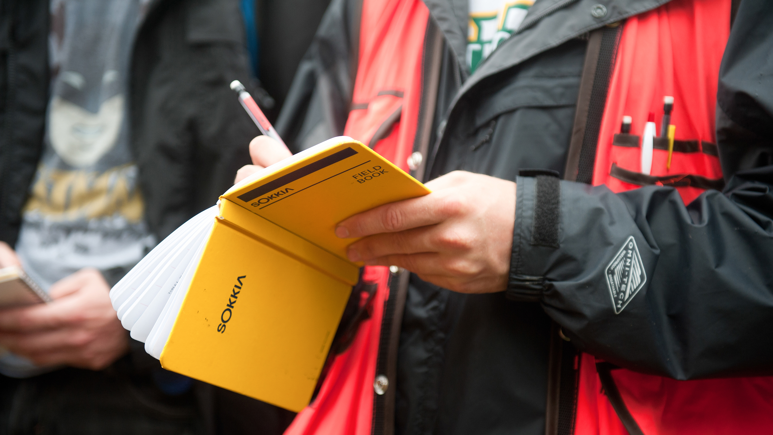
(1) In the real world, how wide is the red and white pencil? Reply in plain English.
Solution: The width across the red and white pencil works out to 0.011 m.
